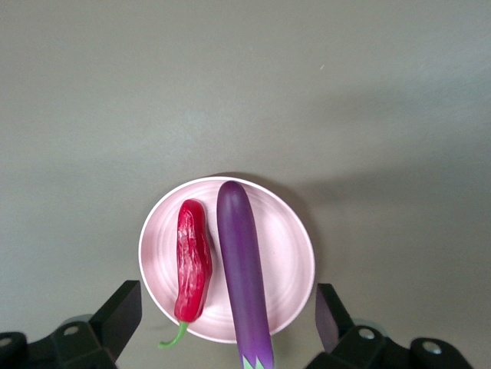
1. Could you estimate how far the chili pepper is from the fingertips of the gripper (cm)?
16.0cm
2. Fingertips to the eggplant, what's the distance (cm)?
14.1cm
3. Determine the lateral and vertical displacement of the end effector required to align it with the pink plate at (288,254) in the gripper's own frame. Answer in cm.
5.5cm right, 2.7cm down
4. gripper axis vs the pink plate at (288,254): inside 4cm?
no
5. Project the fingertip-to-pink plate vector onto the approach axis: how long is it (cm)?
16.7cm
